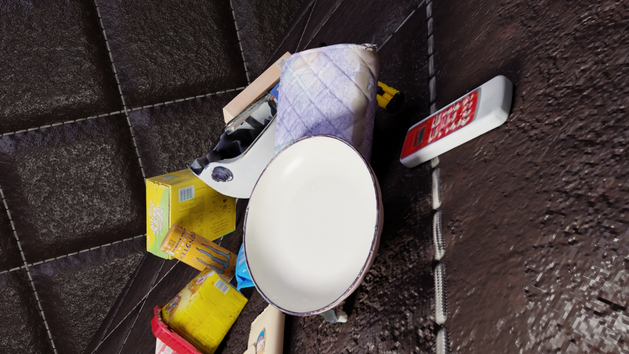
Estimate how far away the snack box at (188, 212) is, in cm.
96.1
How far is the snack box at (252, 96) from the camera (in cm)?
81.0
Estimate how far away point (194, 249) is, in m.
0.827
